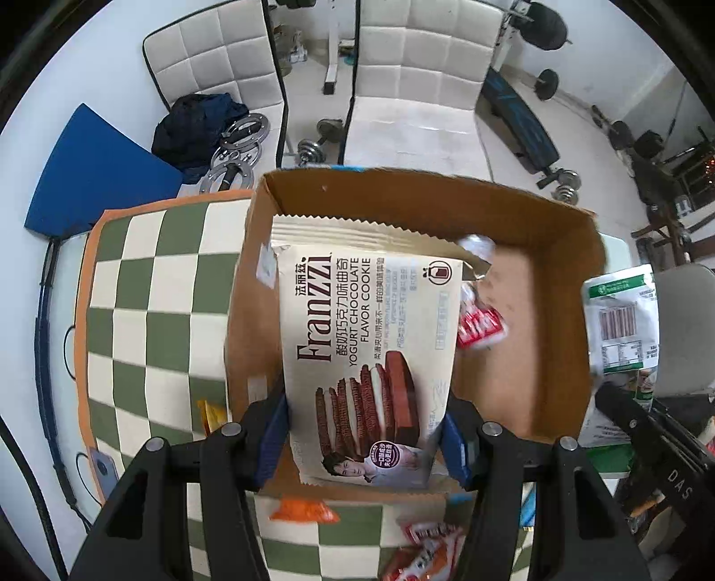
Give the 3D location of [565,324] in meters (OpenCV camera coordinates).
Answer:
(0.235, 0.024, 0.250)

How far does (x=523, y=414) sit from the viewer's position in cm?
26.5

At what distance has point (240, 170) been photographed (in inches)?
24.18

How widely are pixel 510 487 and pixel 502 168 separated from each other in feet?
4.81

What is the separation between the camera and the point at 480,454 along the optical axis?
6.6 centimetres

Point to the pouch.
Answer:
(621,326)

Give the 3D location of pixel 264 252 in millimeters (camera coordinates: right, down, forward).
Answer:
(-81, -43, 220)

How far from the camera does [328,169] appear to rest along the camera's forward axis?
190mm

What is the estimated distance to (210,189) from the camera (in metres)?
0.61

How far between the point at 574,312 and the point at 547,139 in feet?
4.73

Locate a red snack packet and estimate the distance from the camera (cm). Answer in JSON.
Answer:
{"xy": [481, 329], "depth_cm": 26.6}

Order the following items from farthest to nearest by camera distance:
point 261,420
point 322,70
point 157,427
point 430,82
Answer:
point 322,70 → point 430,82 → point 157,427 → point 261,420

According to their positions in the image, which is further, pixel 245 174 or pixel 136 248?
pixel 245 174

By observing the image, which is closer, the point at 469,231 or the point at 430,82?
the point at 469,231

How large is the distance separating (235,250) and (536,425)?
0.42 meters

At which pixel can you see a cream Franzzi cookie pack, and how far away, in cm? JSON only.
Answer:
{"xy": [371, 349], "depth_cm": 8.4}

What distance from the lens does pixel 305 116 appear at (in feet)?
3.68

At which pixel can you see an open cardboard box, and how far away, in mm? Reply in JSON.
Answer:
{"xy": [559, 313], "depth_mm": 261}

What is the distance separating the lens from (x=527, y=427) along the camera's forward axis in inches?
10.31

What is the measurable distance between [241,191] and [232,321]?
0.23 meters

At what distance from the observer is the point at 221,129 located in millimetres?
605
